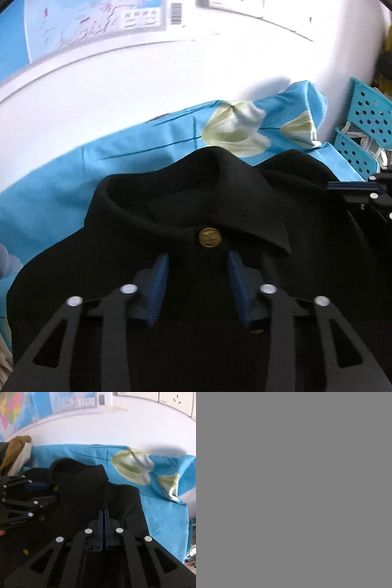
The range from the camera to the blue sheet at <163, 512> is 14.9 cm.
The spot at pixel <162, 542> lies at roughly 11.3 cm from the camera.
The depth of the spot at pixel <84, 536> is 7.0 cm.
The spot at pixel <151, 478> sits 20.9 cm from the camera.
From where the picture was taken, the spot at pixel <165, 428> is about 12.6 cm away.
